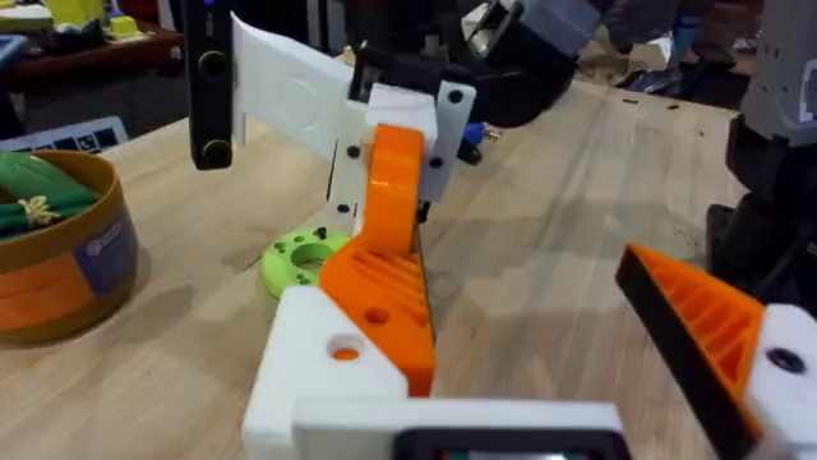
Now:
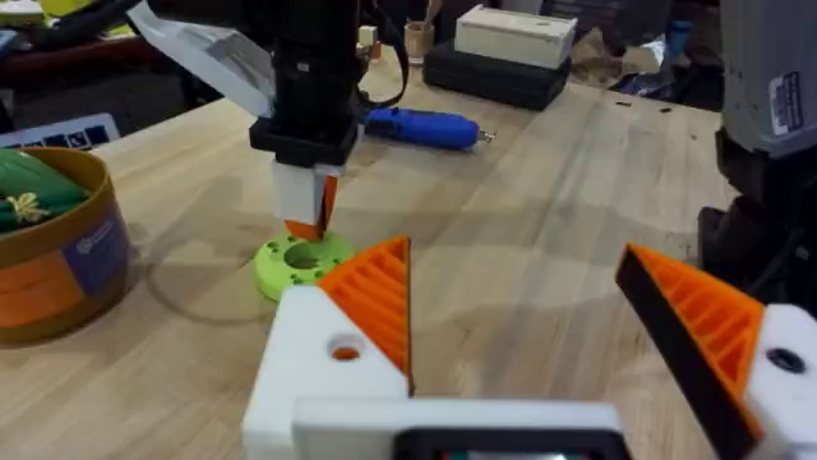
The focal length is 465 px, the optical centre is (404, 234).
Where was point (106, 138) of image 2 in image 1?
[115, 141]
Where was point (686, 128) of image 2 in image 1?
[694, 125]
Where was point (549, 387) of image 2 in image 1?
[556, 386]
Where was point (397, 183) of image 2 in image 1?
hidden
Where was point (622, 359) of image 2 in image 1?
[629, 358]
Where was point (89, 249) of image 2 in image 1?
[99, 251]
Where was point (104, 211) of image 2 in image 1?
[113, 213]
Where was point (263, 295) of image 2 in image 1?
[271, 296]
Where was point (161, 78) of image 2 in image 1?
[170, 81]
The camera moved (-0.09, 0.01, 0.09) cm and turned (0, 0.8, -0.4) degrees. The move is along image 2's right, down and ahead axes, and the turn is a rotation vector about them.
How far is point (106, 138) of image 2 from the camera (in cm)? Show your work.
Same point in image 1: (115, 141)
Lens distortion: small
Corrected for the turn = (115, 141) rotated by (0, -0.8, 0.4) degrees = (107, 138)
Parallax in x = 107 - 106 = 1 px, too small to triangulate
Depth by eye ~ 139.1 cm
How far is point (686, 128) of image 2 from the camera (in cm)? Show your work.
Same point in image 1: (694, 125)
Lens distortion: small
Corrected for the turn = (694, 125) rotated by (0, -0.8, 0.4) degrees = (686, 128)
Parallax in x = 686 - 686 = 0 px, too small to triangulate
Depth by eye ~ 75.7 cm
